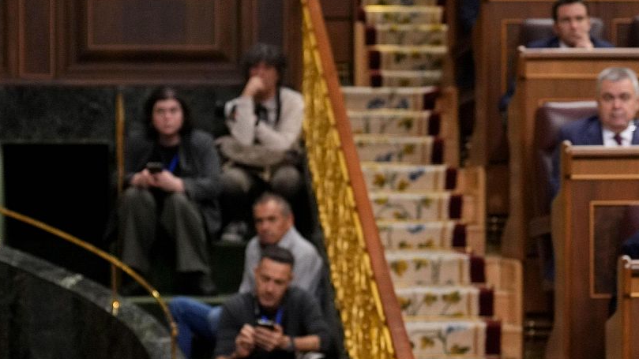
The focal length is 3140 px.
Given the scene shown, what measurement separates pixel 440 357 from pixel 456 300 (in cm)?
41

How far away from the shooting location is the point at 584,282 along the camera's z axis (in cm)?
997

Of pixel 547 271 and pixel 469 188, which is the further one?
pixel 469 188

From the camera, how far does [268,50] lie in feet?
40.5

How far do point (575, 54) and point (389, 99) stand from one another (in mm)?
2631

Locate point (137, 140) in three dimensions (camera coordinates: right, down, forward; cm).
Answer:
(-69, -15, 1193)

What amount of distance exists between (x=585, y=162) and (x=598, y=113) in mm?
775

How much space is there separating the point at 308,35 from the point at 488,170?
1.09 m

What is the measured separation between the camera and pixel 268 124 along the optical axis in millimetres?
12145

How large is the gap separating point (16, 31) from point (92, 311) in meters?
3.22

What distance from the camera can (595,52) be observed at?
11.4 metres

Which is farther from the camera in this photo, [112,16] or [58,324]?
[112,16]

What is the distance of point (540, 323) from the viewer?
10908mm

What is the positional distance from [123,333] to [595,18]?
3.78m

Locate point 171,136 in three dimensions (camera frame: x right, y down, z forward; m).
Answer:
(-0.55, -0.16, 11.77)

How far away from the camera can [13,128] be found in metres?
13.4

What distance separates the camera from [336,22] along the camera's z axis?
51.6 feet

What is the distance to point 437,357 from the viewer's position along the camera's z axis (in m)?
10.9

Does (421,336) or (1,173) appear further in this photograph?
(1,173)

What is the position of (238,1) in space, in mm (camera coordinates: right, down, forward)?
(-353, -774, 13599)

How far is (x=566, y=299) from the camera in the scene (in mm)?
9925
